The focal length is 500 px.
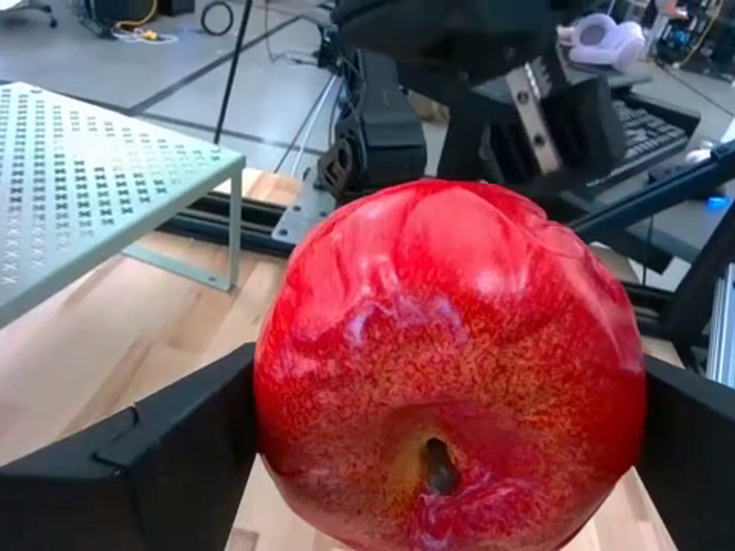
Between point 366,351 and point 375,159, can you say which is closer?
point 366,351

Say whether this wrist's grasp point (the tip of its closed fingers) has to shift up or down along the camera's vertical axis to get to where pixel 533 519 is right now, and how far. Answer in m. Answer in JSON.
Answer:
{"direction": "down", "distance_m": 0.020}

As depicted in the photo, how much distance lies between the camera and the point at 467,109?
70.2 centimetres

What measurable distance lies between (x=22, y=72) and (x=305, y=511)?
3505mm

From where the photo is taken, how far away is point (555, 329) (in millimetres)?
73

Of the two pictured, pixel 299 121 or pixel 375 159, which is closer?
pixel 375 159

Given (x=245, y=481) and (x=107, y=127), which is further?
(x=107, y=127)

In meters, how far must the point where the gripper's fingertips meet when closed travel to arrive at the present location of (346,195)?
0.39

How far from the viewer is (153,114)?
8.940 feet

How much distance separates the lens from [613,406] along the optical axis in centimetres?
7.7

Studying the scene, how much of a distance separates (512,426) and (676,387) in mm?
31

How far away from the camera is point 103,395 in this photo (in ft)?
1.18

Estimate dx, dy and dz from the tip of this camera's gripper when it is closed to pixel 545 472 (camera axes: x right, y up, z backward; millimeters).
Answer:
(13, -12, 31)

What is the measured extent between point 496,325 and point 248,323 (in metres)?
0.39

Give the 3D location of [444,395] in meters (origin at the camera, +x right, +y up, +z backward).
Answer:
(0.012, -0.019, -0.076)

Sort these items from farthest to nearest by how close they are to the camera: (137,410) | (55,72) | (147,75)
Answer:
(147,75) > (55,72) > (137,410)

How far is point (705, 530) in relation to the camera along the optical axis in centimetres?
7.4

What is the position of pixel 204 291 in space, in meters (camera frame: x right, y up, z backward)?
(-0.149, -0.015, -0.463)

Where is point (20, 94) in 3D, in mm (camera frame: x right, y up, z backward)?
(-276, 145, -410)

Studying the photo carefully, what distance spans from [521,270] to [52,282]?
256 mm

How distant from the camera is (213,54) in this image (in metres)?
3.66

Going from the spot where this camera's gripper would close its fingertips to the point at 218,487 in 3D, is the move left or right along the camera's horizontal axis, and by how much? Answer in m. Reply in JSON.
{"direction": "left", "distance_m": 0.041}

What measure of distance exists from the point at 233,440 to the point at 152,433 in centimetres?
2.2

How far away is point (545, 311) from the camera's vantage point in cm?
7.3

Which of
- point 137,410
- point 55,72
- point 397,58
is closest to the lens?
point 137,410

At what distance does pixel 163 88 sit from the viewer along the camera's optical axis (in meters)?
3.01

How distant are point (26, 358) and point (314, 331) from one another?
384mm
